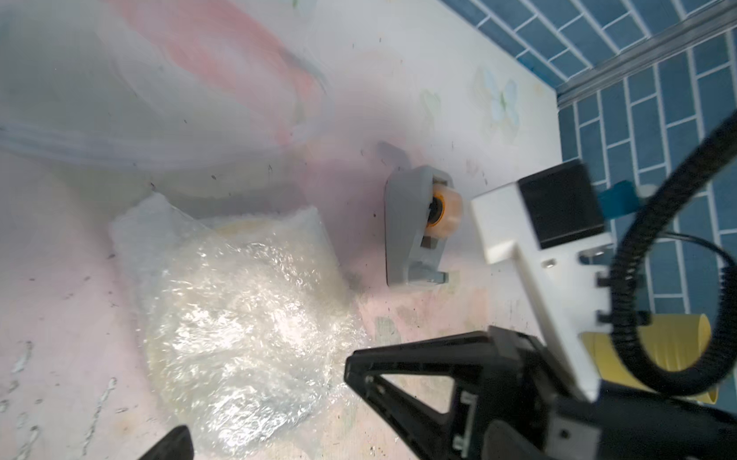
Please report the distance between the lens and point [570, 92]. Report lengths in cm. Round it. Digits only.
70
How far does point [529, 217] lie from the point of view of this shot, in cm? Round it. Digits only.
14
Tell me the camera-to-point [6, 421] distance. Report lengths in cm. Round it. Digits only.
14
